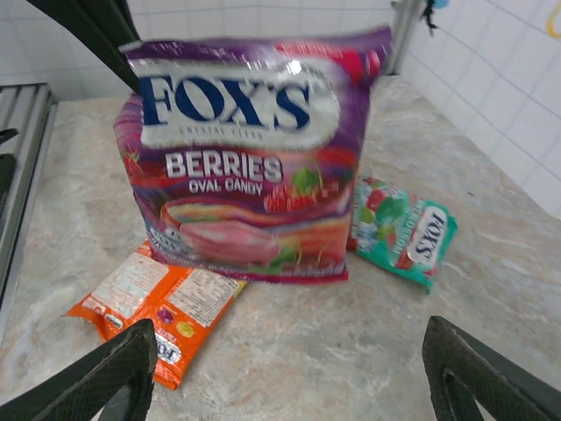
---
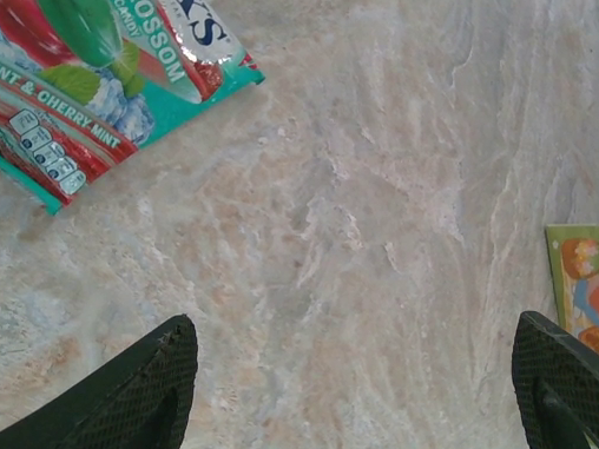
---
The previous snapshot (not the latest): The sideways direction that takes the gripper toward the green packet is right.
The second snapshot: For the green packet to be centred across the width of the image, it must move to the right.
